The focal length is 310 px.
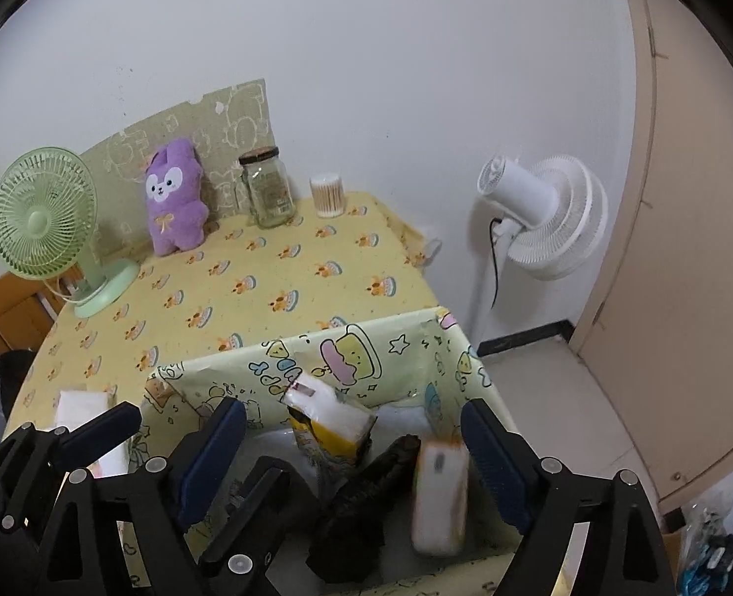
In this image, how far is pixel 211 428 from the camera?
0.275ft

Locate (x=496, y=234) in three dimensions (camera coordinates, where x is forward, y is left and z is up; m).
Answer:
(0.597, -0.275, 0.137)

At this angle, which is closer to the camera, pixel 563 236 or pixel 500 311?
pixel 563 236

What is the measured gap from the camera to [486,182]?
1.792ft

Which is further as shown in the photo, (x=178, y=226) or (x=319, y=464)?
(x=178, y=226)

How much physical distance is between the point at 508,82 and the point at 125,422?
0.828m

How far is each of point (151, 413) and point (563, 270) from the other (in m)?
0.644

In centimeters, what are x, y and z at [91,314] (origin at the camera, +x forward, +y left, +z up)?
(38.4, 49.5, -1.7)

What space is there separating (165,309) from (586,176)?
764 mm

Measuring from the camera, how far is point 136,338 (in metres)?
0.327

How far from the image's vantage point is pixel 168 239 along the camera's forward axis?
484 mm

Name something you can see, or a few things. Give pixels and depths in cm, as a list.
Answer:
- yellow pack (331, 419): 14.4 cm
- cartoon-print bin (395, 342): 18.3 cm
- orange-edged pack (442, 496): 11.6 cm

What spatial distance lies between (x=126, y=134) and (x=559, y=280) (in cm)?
134.0

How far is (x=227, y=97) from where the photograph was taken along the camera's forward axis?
452 millimetres

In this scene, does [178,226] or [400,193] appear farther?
[400,193]

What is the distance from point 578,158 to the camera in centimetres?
65.1

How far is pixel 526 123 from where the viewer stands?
584mm

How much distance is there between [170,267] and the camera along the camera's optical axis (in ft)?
1.530
